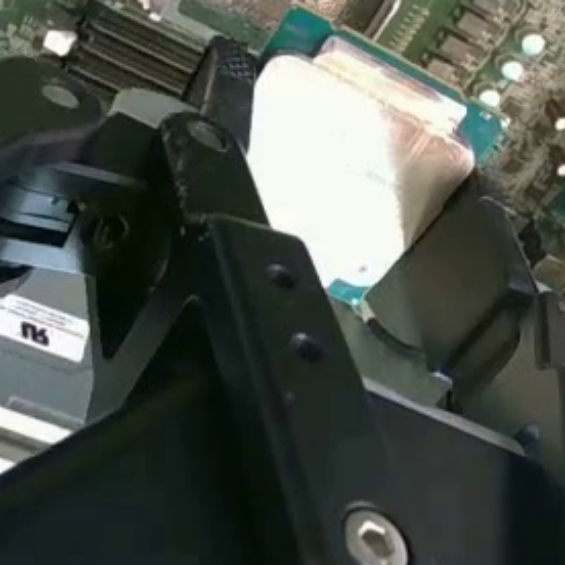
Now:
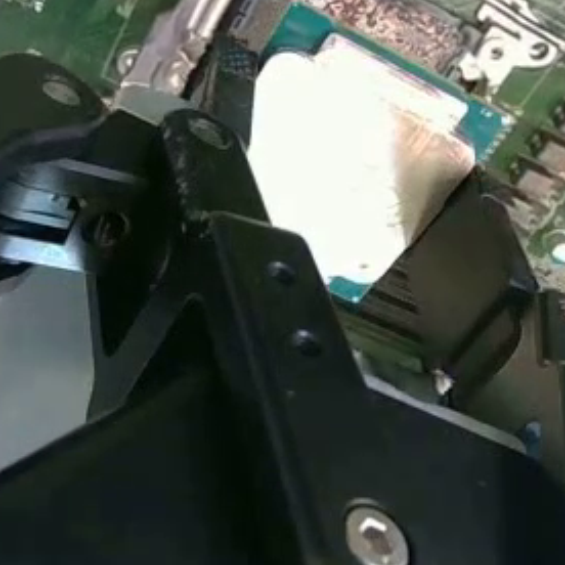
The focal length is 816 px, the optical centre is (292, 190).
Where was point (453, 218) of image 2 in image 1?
on the gripper
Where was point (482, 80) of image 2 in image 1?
out of view
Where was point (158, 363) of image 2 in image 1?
on the gripper
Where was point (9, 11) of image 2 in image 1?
out of view
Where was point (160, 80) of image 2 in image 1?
out of view
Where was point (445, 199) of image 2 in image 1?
on the gripper
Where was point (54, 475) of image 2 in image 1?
on the gripper
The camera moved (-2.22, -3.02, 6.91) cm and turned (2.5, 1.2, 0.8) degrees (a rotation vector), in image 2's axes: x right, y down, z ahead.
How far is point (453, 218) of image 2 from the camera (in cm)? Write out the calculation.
In image 1: it moves with the camera, so can't triangulate
Depth ≈ 14.6 cm
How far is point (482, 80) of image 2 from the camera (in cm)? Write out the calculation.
In image 1: out of view, so can't triangulate
Depth ≈ 22.1 cm
